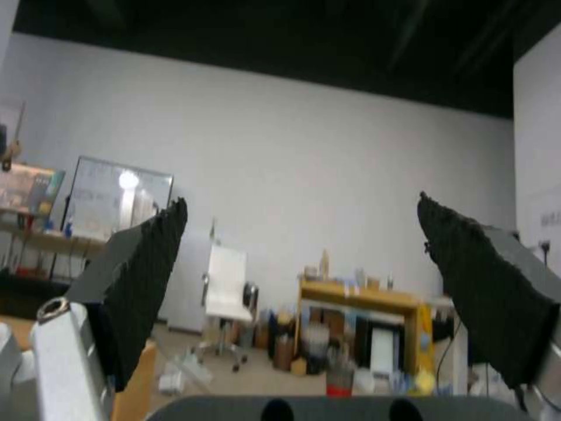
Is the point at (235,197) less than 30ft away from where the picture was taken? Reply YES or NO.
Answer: YES.
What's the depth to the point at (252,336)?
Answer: 12.2ft.
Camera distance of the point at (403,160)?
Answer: 14.8ft.
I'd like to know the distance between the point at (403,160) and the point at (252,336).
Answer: 10.1ft.
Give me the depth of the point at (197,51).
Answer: 15.3ft.
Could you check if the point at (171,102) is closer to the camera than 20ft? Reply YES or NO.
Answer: YES.
